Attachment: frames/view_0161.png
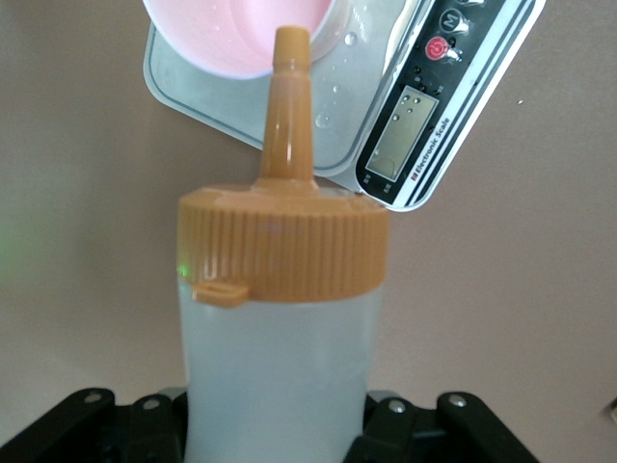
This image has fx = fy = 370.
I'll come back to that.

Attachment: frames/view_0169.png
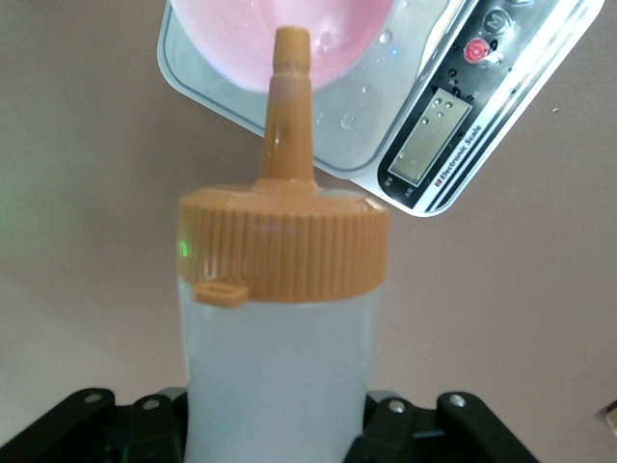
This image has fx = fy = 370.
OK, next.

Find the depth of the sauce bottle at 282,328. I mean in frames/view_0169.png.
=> 0.074 m
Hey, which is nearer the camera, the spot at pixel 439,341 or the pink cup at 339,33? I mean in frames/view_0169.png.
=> the pink cup at 339,33
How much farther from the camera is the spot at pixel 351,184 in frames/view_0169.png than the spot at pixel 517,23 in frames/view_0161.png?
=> 0.070 m
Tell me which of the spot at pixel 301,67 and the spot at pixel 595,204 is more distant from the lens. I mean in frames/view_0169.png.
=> the spot at pixel 595,204
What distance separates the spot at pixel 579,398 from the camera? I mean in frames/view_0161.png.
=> 0.284 m
